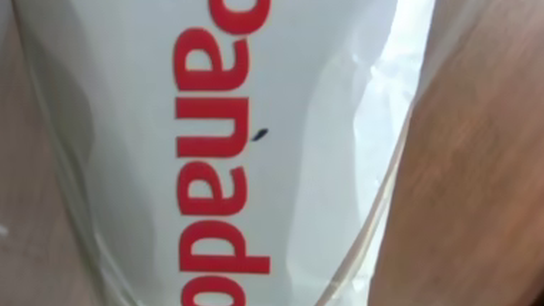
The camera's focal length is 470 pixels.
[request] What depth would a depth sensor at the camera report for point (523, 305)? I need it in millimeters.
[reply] About 346 millimetres.
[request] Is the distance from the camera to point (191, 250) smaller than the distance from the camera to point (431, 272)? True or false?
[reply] True.
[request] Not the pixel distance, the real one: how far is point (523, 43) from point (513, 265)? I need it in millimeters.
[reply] About 151 millimetres.
